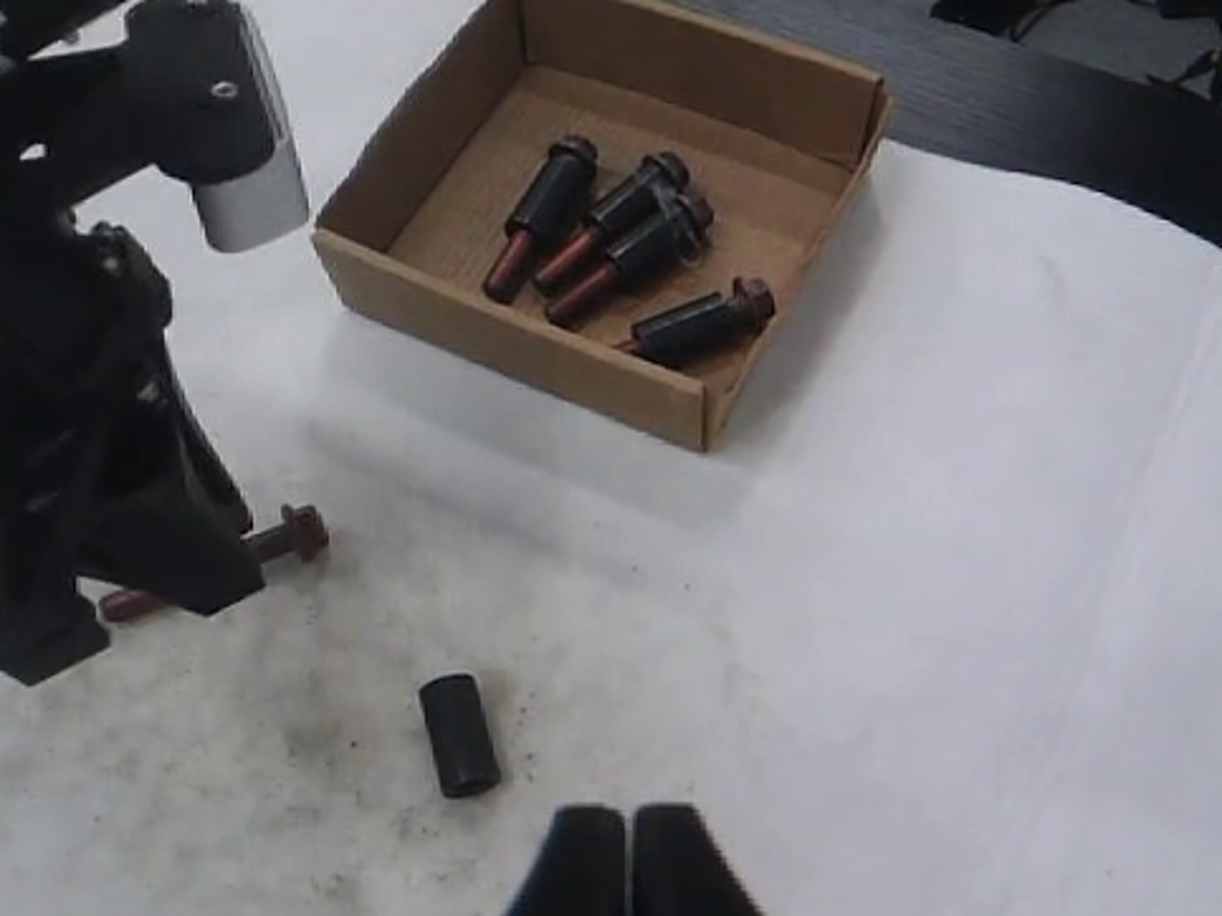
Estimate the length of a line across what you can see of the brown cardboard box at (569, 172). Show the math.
True size ≈ 16.1 cm
Opposite edges: (402, 101), (805, 272)
Size in pixels = √((805 - 402)² + (272 - 101)²) = 438 px
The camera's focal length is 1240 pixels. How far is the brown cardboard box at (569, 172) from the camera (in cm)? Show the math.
Depth = focal length × true size / size in pixels = 1240 × 16.1 / 438 = 45.6 cm
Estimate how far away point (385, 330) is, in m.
0.46
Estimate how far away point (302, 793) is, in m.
0.38
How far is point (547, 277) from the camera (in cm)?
45.2
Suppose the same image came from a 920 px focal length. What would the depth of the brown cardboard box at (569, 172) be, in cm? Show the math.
Depth = focal length × true size / size in pixels = 920 × 16.1 / 438 = 33.8 cm
